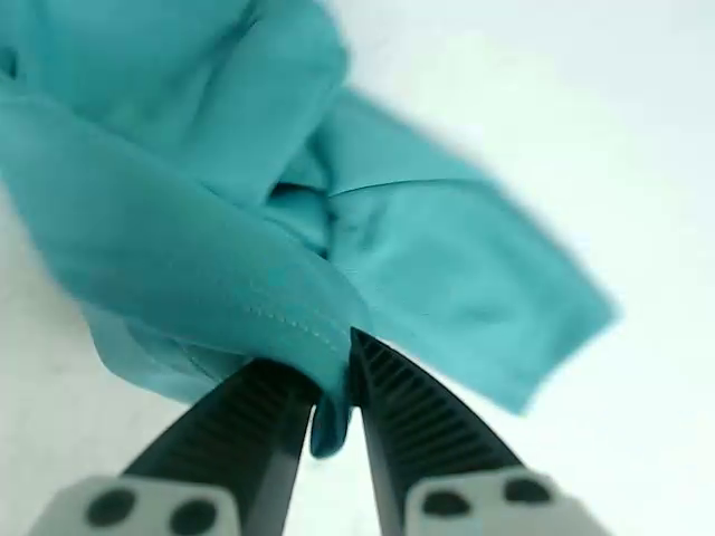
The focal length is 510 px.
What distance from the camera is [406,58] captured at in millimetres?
234

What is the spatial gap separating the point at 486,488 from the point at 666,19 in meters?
0.283

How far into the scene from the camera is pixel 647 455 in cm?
25.7

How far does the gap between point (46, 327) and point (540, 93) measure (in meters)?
0.241

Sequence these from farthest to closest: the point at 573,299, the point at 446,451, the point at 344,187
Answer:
the point at 573,299
the point at 344,187
the point at 446,451

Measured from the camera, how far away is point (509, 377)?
0.755 feet

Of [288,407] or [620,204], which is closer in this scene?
[288,407]

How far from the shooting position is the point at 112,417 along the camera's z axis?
0.205 meters

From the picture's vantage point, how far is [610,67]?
0.254 metres

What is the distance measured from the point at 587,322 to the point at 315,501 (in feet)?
0.493

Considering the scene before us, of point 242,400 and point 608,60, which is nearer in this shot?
point 242,400

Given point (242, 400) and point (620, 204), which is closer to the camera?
point (242, 400)

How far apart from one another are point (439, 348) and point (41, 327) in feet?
0.528

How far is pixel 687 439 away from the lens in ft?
0.862

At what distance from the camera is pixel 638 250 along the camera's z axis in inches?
10.09

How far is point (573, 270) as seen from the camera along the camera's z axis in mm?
240

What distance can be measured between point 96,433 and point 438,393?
16.3 centimetres

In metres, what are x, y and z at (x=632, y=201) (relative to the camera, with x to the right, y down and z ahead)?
(0.141, -0.030, 0.256)

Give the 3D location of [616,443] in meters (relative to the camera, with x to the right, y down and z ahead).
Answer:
(0.132, 0.091, 0.253)

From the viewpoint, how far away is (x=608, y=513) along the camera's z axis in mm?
252

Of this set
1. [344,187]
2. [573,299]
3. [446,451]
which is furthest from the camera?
[573,299]

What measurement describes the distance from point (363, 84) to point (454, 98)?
4.4cm

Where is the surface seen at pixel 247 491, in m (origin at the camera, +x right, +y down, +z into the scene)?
(-0.016, 0.036, 0.079)
